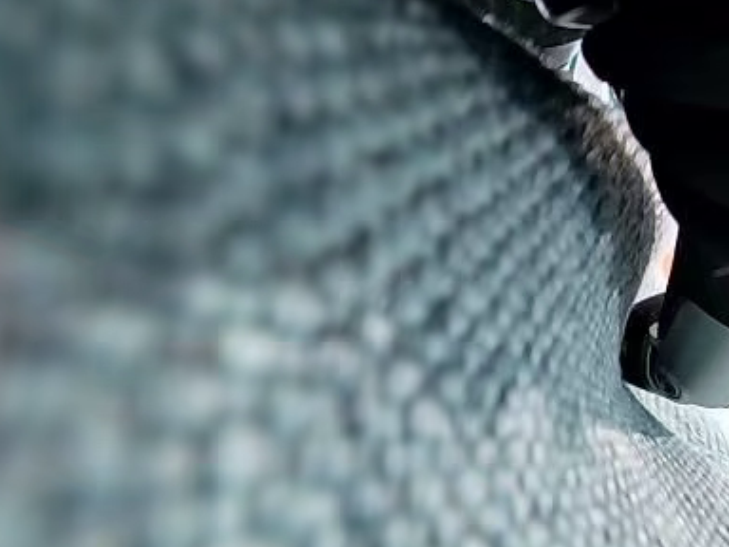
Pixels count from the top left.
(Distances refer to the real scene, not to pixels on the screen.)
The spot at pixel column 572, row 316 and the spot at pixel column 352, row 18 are 2 inches apart.
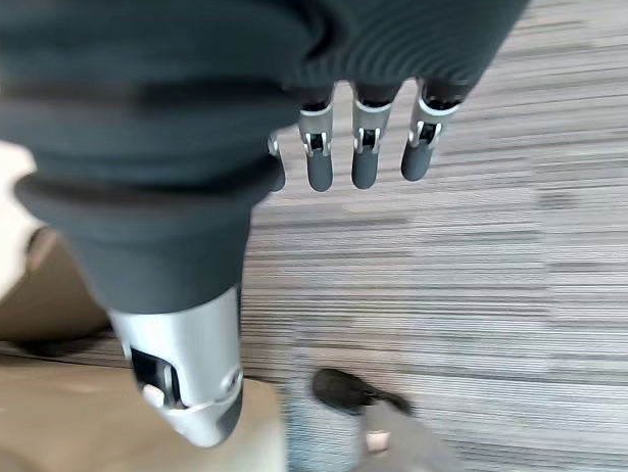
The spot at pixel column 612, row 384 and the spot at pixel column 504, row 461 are 8 inches apart.
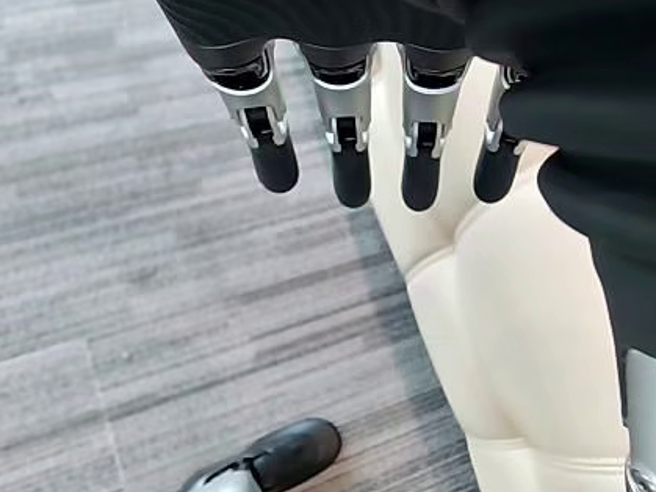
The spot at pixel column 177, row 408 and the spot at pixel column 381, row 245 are 13 inches apart.
